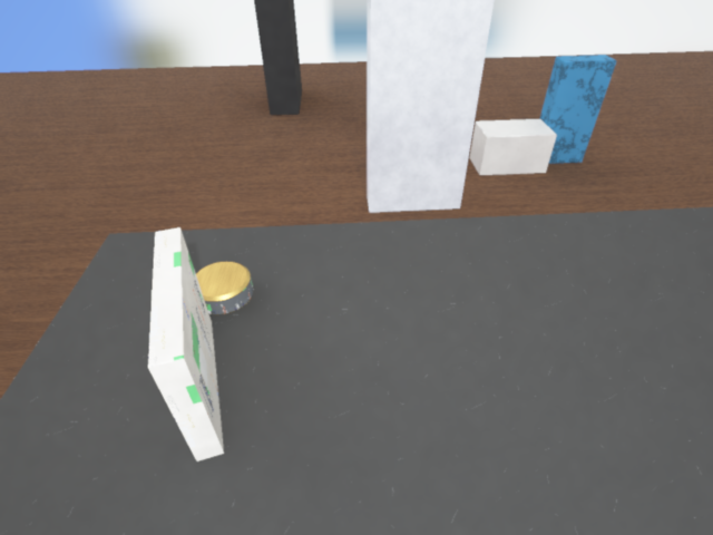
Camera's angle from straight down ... 50°
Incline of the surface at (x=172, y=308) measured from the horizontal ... 0°
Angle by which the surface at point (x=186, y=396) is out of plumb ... 0°
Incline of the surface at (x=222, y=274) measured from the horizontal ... 0°
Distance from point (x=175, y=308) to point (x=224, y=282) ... 9 inches
